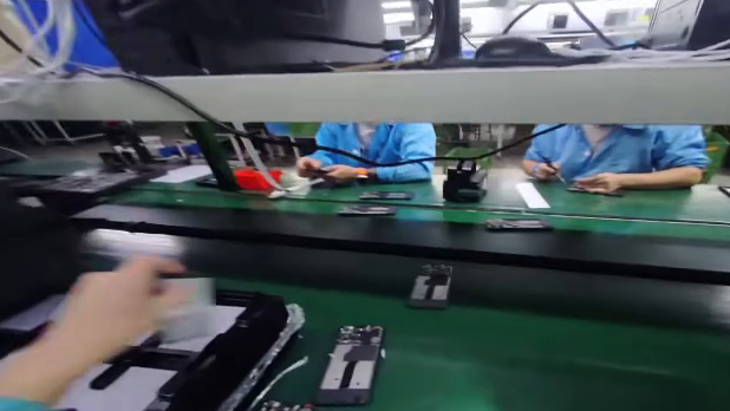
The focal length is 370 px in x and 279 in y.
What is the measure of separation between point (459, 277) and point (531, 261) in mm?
177

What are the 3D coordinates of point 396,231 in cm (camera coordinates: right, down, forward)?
(9.9, 10.8, 113.2)

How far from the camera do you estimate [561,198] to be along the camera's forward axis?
3.618ft

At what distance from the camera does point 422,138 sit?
1432 millimetres

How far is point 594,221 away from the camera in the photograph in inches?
36.94

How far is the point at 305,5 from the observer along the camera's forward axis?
23.96 inches

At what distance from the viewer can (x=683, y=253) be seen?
80.2 centimetres

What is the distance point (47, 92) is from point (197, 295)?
321mm

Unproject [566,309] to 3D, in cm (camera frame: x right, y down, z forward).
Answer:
(34.3, 23.3, 55.6)

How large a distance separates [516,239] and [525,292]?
0.325 m

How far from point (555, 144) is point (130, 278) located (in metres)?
1.401

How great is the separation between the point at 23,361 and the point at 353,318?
38.5 cm

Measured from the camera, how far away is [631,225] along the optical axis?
3.068 feet

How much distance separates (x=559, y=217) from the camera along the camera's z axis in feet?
3.177

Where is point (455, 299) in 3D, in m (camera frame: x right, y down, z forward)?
(0.160, 0.221, 0.620)

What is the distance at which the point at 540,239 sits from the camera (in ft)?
2.967

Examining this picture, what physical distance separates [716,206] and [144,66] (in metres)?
1.356

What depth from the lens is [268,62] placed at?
587mm
